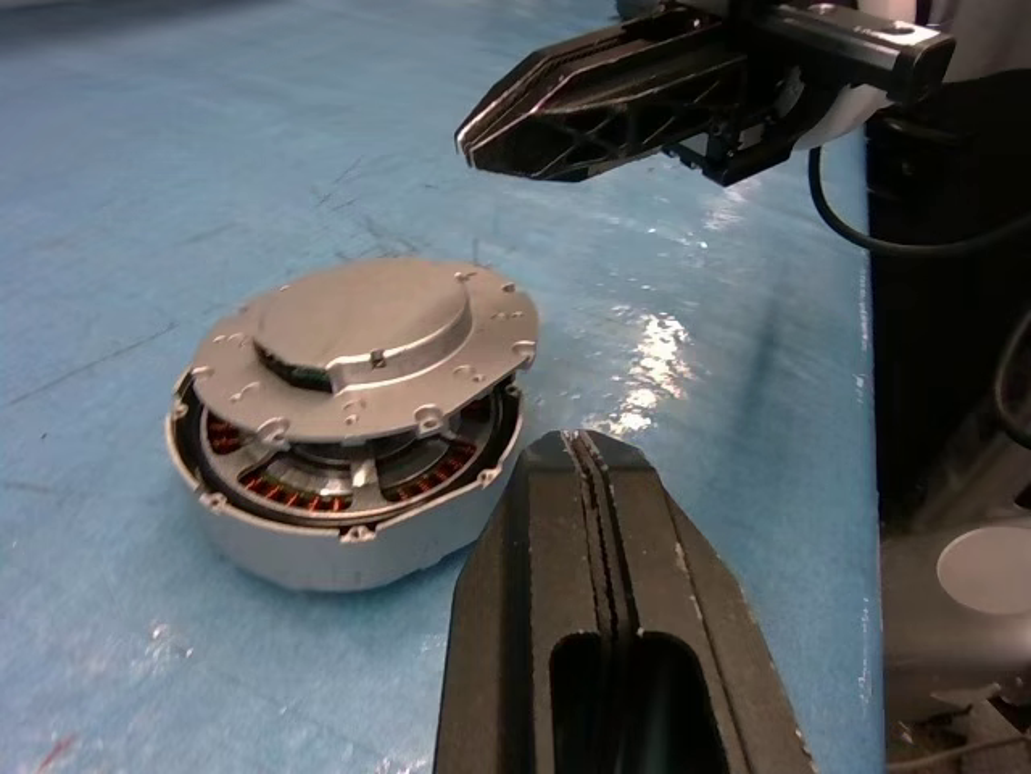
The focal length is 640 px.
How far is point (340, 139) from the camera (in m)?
0.392
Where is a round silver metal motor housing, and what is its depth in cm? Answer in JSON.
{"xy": [345, 420], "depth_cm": 14.4}
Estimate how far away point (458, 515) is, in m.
0.159
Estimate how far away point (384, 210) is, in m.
0.330
